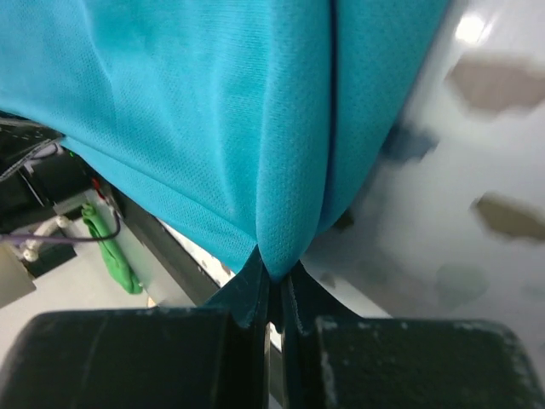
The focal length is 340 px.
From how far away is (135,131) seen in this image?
0.16 m

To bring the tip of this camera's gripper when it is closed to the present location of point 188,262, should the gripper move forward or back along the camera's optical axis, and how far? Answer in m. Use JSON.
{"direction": "forward", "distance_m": 0.185}

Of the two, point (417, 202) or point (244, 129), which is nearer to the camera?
point (417, 202)

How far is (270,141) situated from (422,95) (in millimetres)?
39

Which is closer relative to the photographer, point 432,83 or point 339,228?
point 432,83

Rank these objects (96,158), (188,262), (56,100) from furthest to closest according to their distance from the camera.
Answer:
(188,262), (96,158), (56,100)

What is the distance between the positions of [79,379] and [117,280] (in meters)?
0.97

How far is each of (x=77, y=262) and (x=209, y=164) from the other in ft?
9.21

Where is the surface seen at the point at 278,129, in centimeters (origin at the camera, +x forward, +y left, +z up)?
(8.7, 0.0, 2.1)

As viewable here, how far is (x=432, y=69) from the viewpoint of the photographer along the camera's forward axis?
2.81 inches

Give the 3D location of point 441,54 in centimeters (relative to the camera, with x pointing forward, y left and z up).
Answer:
(6.8, -3.4, 3.2)

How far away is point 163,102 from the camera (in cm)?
14.1

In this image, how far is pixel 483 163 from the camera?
73 millimetres

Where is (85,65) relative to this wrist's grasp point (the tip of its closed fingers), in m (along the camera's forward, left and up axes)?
(0.016, 0.095, 0.090)

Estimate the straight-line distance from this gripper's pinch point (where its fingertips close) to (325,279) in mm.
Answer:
27

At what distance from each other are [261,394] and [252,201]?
0.07m

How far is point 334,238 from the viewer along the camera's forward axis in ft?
0.43

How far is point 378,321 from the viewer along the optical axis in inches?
1.31

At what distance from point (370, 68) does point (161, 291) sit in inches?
24.06

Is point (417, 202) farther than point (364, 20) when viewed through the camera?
Yes

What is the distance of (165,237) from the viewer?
356 mm

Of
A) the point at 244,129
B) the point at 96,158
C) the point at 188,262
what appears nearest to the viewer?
the point at 244,129

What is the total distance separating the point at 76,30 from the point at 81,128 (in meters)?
0.05

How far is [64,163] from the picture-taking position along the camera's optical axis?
1.453 ft

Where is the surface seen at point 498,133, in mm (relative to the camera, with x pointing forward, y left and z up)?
(68, -45, 16)

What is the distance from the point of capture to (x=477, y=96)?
6.7cm

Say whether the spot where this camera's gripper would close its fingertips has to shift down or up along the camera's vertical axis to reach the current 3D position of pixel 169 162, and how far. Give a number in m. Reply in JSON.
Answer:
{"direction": "up", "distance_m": 0.040}
